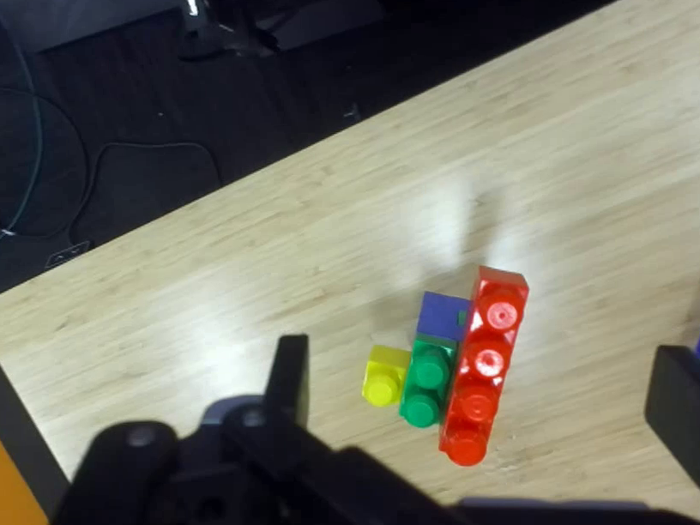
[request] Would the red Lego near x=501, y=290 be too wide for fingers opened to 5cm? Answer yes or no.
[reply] no
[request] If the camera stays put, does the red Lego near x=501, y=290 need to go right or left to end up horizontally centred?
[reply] left
